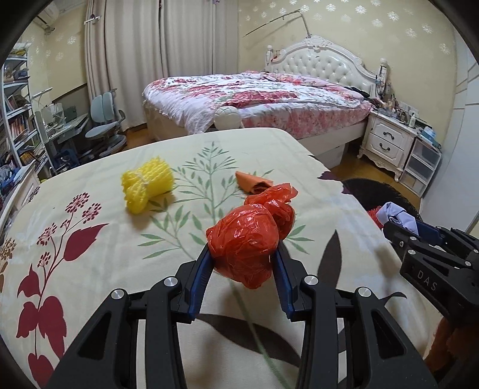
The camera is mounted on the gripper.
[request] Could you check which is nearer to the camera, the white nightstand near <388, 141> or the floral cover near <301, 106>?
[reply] The floral cover.
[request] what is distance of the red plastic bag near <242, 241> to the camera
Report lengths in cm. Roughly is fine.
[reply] 9 cm or so.
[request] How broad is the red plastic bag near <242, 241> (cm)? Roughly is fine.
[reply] The red plastic bag near <242, 241>: about 4 cm.
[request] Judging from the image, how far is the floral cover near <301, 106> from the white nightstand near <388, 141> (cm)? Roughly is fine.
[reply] Close to 121 cm.
